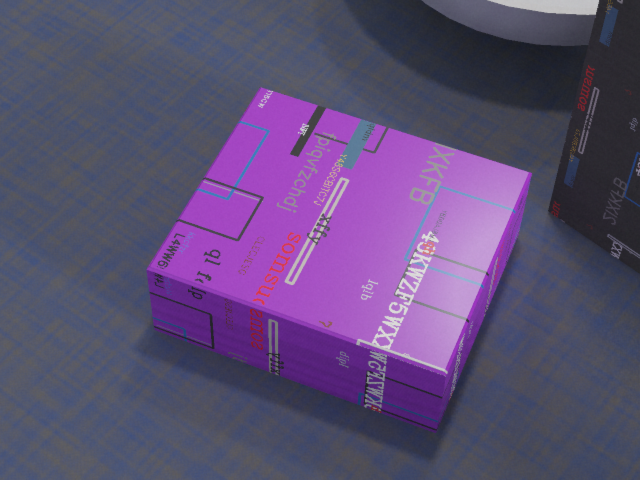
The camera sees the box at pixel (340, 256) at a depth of 0.36 m.
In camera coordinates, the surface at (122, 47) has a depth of 0.45 m.
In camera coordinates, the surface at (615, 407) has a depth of 0.37 m.
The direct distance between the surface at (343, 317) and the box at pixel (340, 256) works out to 0.02 m.
